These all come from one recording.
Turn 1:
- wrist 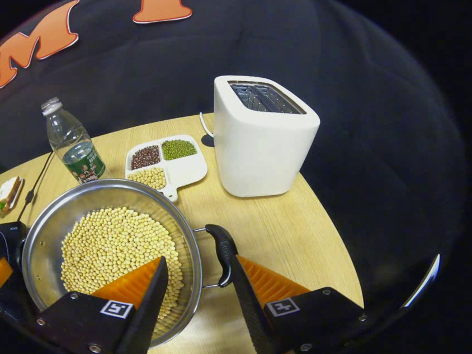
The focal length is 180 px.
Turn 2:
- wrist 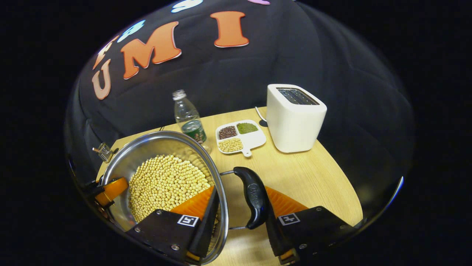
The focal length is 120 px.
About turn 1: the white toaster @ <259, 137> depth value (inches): 8.0
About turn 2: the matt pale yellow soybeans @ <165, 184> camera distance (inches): 6.3
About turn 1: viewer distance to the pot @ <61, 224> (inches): 7.0
